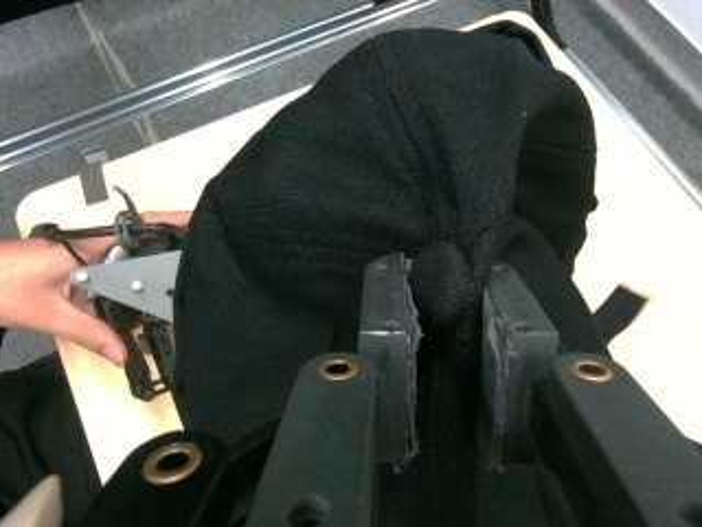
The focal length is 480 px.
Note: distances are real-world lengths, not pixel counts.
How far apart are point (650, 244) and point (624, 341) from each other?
4.25 inches

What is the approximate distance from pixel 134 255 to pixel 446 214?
275mm

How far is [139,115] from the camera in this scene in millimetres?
1282

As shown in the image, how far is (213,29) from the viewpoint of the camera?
4.570ft

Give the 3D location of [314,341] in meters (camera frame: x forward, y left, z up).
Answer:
(0.135, 0.010, -0.022)

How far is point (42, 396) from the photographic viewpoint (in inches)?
19.32

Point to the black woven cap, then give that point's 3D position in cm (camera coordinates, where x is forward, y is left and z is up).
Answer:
(391, 187), at (11.4, -1.0, 1.8)

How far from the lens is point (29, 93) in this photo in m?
1.31

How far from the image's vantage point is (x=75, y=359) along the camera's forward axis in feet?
1.37

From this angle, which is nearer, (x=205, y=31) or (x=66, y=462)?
(x=66, y=462)

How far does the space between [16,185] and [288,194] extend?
1.36 meters

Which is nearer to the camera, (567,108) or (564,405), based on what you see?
(564,405)

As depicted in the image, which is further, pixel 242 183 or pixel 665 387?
pixel 665 387

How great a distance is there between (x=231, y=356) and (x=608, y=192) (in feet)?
1.47

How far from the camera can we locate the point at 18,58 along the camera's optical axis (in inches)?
53.27

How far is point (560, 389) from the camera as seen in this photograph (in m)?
0.07

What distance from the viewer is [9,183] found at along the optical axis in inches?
48.33

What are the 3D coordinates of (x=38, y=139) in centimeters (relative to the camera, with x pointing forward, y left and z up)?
(125.1, 77.2, 30.9)
